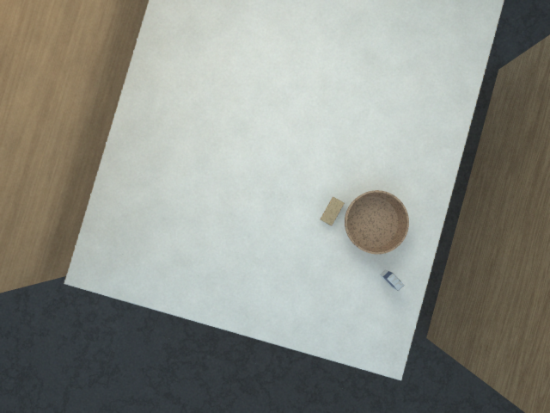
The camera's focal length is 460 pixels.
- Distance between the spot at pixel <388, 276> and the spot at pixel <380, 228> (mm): 100
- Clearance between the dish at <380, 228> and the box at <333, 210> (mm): 10
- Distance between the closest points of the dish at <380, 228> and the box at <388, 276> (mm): 37
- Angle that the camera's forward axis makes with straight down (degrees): 2
